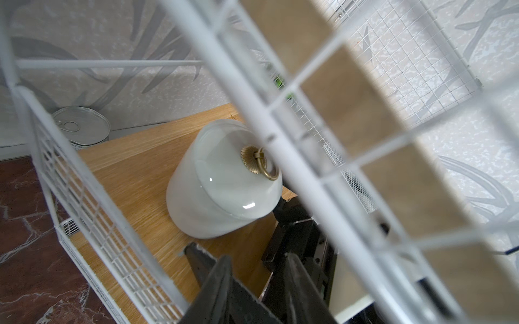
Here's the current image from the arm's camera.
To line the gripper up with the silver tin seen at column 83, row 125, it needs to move thirty centimetres to the left.
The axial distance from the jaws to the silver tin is twenty-four centimetres.
